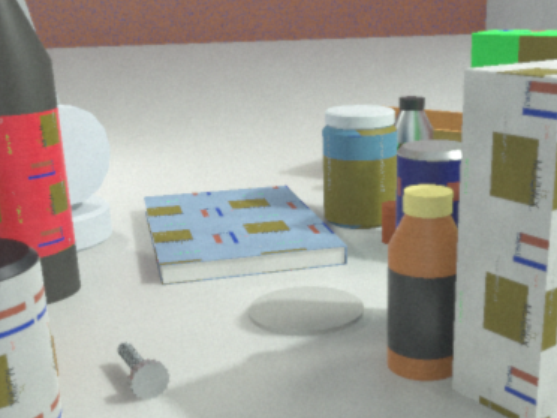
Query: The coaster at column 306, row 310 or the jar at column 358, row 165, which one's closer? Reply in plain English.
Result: Comparing the jar at column 358, row 165 with the coaster at column 306, row 310, the nearer to the camera is the coaster.
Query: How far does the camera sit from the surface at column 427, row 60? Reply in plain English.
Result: The camera sees the surface at column 427, row 60 at a depth of 270.6 cm.
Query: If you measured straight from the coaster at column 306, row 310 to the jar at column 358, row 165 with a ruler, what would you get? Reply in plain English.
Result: Going straight from the coaster at column 306, row 310 to the jar at column 358, row 165 covers 23.2 cm.
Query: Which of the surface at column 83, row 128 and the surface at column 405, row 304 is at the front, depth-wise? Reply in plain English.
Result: Weighing the surface at column 83, row 128 against the surface at column 405, row 304 for camera distance, the nearer is the surface at column 405, row 304.
